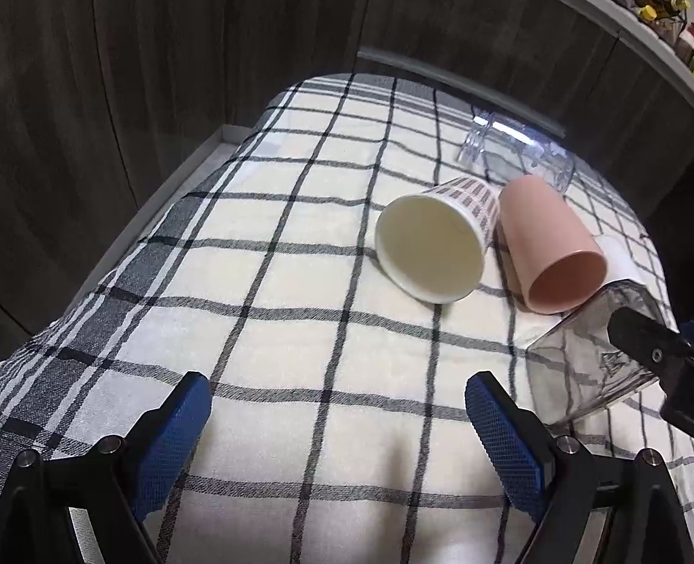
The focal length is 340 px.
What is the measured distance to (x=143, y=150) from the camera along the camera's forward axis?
2.074 feet

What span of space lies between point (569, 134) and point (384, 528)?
0.965 m

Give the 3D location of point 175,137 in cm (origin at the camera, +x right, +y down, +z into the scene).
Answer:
(-44.3, -37.7, 73.7)

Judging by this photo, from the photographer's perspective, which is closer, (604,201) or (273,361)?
(273,361)

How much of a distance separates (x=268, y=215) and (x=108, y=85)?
53.4 centimetres

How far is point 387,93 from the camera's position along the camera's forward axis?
0.416 meters

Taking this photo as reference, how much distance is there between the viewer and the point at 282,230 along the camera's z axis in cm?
23.5

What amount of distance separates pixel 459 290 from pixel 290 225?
0.409ft

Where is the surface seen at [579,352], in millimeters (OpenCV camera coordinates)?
(139, 41, 163)

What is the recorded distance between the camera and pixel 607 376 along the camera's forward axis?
5.50 inches

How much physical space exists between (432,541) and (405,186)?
271 millimetres

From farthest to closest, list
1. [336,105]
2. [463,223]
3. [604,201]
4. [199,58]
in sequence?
[199,58], [604,201], [336,105], [463,223]

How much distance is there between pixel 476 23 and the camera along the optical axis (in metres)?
0.565

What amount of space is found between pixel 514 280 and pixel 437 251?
0.339 feet

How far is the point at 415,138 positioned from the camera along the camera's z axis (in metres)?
0.350

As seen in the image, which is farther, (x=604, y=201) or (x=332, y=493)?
(x=604, y=201)

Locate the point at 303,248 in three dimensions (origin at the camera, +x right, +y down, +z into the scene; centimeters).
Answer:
(-3.0, -2.3, 22.9)

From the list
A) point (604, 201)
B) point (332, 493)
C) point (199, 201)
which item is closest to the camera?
point (332, 493)

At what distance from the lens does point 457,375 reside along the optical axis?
19.5 cm

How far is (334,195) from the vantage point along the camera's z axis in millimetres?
267

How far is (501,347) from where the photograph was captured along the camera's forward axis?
0.701ft

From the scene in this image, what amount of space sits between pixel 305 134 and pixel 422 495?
319mm

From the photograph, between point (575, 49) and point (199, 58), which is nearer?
point (575, 49)
